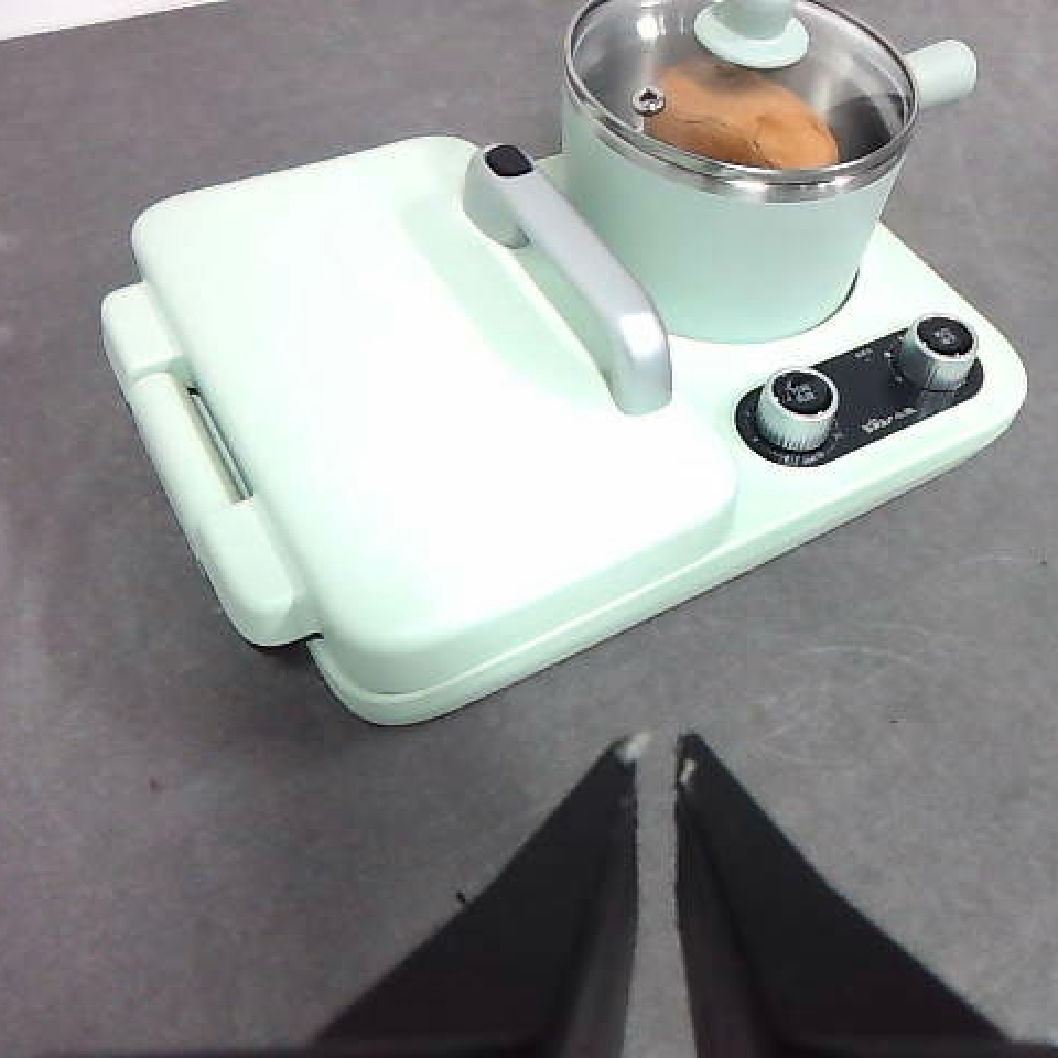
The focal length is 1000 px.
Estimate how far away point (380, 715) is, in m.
0.364
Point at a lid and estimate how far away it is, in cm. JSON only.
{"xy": [776, 100], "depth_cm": 43.2}
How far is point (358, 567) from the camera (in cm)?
34.0
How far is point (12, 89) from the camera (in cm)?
60.4
